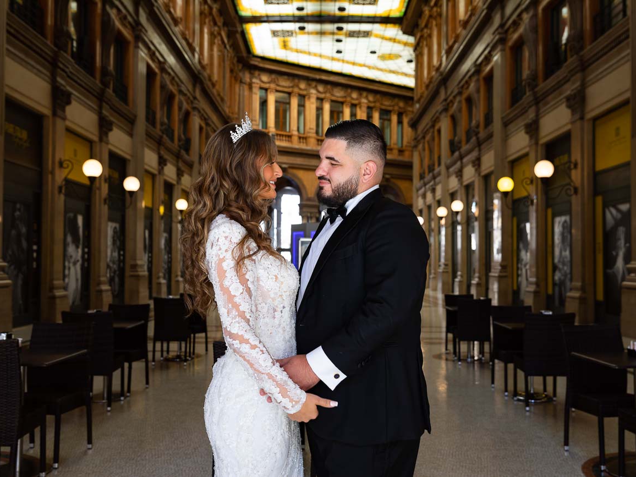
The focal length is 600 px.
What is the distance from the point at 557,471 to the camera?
3.78m

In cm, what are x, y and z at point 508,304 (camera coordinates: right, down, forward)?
(444, 154, 1401)

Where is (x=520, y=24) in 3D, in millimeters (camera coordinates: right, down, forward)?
(4377, -4633, 13004)

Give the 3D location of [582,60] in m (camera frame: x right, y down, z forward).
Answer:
(4.32, -2.90, 9.78)

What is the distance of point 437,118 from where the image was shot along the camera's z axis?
2193 cm

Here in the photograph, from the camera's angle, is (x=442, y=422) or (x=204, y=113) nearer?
(x=442, y=422)

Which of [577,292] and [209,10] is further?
[209,10]

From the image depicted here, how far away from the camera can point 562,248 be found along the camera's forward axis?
35.5 ft

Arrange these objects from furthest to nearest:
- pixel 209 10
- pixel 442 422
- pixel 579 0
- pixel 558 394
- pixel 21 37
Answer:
1. pixel 209 10
2. pixel 579 0
3. pixel 21 37
4. pixel 558 394
5. pixel 442 422

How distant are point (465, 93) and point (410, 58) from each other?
1088 centimetres

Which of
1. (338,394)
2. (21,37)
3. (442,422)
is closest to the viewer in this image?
(338,394)

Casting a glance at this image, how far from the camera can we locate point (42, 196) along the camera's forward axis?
31.1 feet

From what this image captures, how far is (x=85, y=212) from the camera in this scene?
36.9 ft

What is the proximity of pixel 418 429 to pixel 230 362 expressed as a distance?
2.12 feet

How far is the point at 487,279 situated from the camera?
15.7 metres

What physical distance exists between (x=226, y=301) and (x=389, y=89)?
1205 inches

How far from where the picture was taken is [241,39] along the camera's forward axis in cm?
2553

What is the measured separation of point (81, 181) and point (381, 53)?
19.3m

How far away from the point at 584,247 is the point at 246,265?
9018mm

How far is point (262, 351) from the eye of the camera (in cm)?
185

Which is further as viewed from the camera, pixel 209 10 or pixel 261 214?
pixel 209 10

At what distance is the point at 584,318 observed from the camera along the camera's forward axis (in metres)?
9.61

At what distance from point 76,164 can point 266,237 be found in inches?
388
